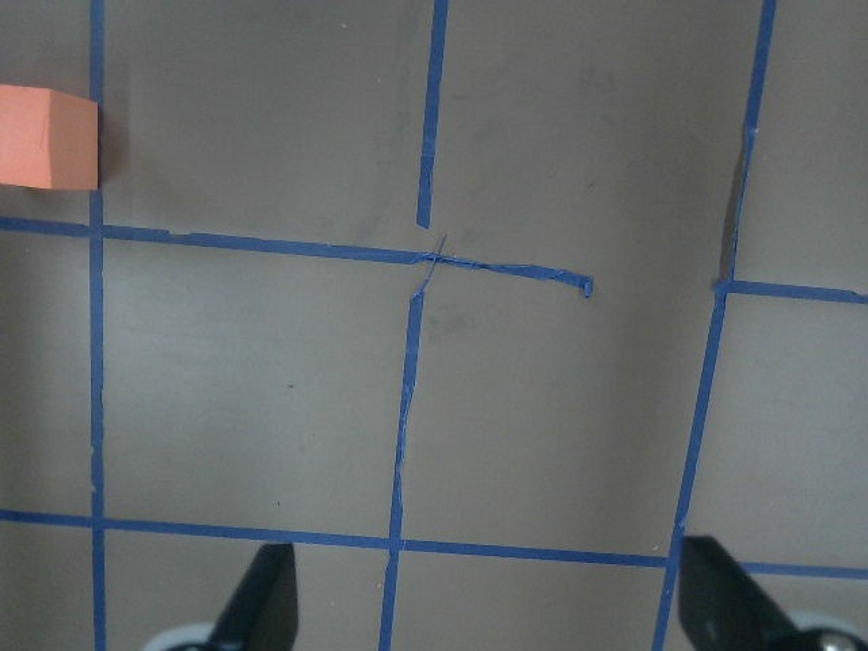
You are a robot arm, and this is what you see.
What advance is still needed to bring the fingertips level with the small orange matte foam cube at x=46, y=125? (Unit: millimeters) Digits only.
255
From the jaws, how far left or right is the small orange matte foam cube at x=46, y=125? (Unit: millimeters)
left 263
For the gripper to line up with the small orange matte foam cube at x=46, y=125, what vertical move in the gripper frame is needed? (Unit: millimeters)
up 161
